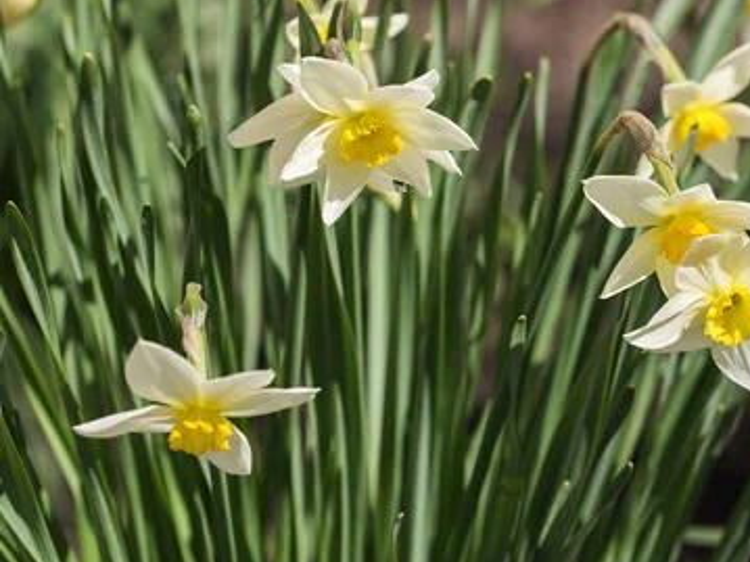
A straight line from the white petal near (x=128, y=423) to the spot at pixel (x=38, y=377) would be 14.7 centimetres long.
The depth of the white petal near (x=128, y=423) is 67.7 centimetres.
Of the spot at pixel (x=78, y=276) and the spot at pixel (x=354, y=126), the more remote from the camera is the spot at pixel (x=78, y=276).
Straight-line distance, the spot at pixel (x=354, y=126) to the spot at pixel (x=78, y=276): 16.7 centimetres.
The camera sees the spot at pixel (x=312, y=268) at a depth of 78.9 centimetres.
